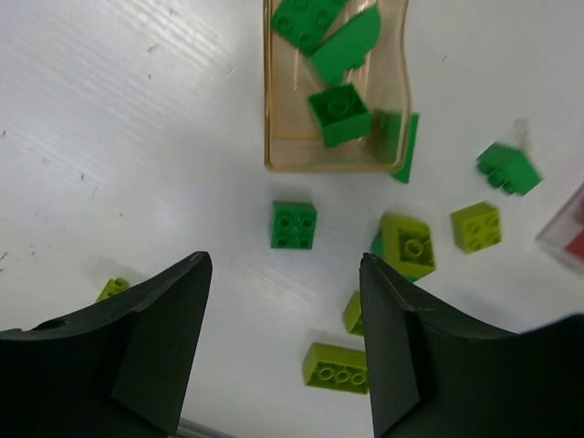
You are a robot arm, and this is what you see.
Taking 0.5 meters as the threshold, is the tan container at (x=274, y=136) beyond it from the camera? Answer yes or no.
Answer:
no
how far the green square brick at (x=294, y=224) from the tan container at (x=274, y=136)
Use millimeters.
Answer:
64 millimeters
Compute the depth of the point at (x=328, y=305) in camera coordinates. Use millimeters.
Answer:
316 millimeters
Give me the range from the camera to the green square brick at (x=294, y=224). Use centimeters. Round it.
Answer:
26 centimeters
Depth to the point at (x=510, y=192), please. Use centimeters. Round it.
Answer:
27 centimeters
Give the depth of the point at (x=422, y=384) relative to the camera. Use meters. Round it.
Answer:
0.07 meters
